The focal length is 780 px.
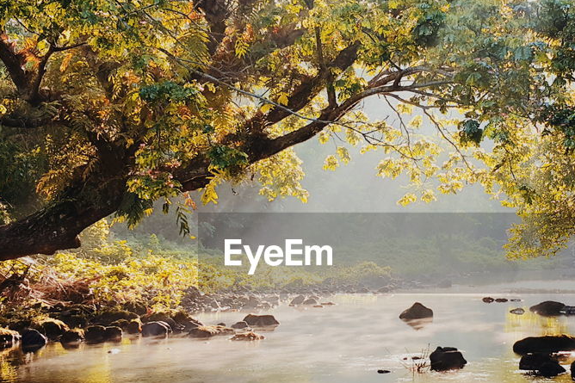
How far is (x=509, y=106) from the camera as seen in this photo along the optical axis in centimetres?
1216

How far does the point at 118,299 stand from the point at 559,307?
14.4 metres

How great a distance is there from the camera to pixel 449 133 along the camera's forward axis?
19573mm

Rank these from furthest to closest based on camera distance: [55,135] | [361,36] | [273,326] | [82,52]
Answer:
[273,326] → [55,135] → [82,52] → [361,36]

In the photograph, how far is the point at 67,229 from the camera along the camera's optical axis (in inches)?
699

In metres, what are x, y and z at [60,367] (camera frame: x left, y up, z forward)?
(4.70, -3.67, 16.63)

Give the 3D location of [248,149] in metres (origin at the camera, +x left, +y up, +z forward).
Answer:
(0.81, 0.88, 16.92)

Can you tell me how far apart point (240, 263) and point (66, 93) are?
33087 millimetres

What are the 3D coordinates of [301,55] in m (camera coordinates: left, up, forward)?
(-0.31, 2.74, 16.22)

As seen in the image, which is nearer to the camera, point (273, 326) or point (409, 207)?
point (273, 326)

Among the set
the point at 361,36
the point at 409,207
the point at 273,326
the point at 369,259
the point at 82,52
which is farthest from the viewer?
the point at 409,207

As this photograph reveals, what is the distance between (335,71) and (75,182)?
656 centimetres

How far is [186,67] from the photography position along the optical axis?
12890mm

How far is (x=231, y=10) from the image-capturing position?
55.0ft

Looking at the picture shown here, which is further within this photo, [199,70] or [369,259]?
[369,259]

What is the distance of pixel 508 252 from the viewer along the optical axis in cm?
2625

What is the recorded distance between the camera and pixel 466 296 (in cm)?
3571

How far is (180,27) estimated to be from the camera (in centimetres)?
1555

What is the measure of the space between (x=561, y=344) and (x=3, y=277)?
46.9 feet

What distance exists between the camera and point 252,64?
1624 centimetres

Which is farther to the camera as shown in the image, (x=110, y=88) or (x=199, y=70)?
(x=110, y=88)

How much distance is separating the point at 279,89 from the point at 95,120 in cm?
378

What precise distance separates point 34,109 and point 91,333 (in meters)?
7.62
